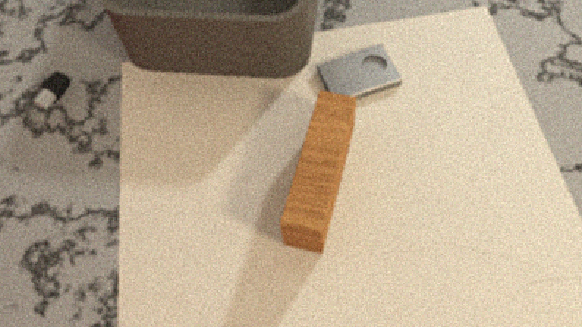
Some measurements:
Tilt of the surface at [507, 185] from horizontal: 0 degrees
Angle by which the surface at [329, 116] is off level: 0 degrees
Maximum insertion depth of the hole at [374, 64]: 3 mm
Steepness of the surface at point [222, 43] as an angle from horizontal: 90 degrees
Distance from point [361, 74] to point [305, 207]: 160 mm
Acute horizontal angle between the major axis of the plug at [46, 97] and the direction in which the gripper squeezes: 64 degrees
